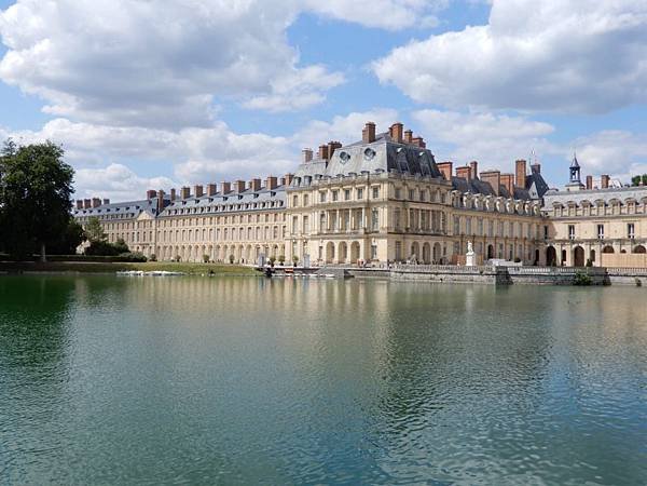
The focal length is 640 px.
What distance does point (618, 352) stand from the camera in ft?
62.2

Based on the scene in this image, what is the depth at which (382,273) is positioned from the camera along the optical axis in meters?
59.7

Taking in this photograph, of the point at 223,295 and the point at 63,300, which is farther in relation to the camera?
the point at 223,295

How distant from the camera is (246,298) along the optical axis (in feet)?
121

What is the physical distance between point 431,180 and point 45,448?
6532 cm

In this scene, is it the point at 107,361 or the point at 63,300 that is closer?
the point at 107,361

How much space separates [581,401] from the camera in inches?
530

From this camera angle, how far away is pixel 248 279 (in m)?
61.6

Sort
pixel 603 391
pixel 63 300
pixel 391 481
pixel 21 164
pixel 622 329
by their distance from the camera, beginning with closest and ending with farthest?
pixel 391 481, pixel 603 391, pixel 622 329, pixel 63 300, pixel 21 164

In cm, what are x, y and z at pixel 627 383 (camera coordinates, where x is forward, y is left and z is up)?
(1491, -712, -330)

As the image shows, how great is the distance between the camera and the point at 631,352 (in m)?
19.0

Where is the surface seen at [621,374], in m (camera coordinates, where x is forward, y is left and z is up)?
(15.95, -7.48, -3.29)

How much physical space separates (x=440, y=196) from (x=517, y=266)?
1947cm

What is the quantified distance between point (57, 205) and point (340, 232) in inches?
1174

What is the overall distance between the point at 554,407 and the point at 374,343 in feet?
24.4

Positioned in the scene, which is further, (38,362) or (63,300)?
(63,300)

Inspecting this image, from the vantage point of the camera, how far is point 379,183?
68750mm

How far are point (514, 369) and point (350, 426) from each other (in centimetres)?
656

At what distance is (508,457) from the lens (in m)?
10.2

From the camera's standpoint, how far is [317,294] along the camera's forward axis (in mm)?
40750

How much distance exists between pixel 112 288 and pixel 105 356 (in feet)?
90.4

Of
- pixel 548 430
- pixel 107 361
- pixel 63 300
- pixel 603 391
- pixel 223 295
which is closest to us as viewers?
pixel 548 430

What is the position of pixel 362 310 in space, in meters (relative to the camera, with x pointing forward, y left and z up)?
(29.94, -1.85, -3.17)
